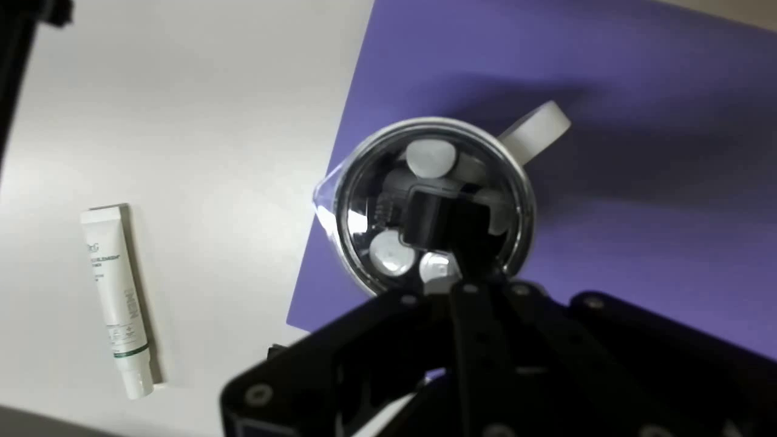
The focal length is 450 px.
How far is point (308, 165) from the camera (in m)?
0.295
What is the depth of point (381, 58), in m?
0.273
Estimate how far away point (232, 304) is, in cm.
32.6
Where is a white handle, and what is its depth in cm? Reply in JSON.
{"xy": [537, 130], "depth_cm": 18.6}
